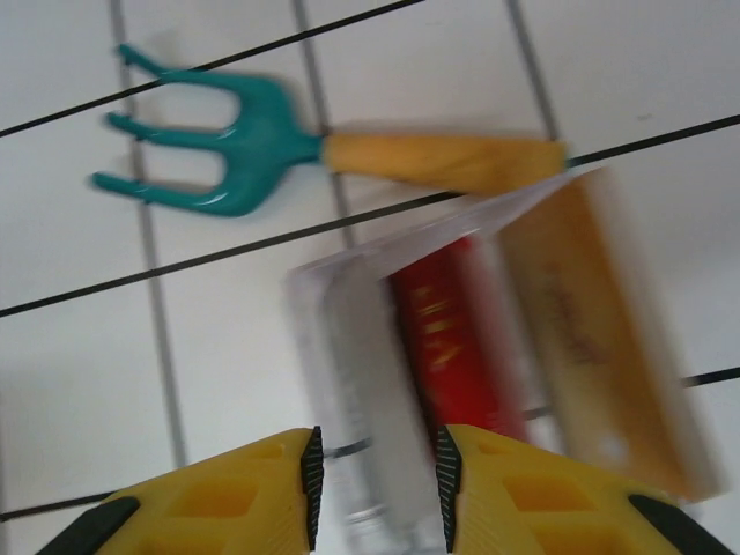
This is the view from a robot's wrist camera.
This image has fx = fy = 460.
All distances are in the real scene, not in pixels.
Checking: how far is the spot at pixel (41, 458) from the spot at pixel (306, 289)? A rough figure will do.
approximately 16 centimetres
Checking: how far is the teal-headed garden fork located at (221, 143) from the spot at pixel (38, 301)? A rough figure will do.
approximately 13 centimetres
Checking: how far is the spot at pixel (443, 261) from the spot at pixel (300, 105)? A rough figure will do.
approximately 12 centimetres
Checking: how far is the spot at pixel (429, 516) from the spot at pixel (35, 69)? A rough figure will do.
approximately 31 centimetres
